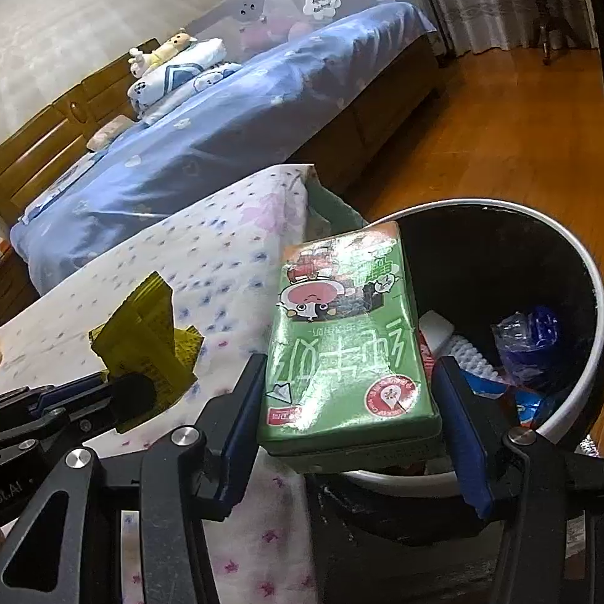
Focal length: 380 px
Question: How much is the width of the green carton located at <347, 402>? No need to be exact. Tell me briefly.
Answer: I'd put it at 45 mm.

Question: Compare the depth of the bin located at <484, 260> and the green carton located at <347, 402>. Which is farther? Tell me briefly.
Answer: The bin is deeper.

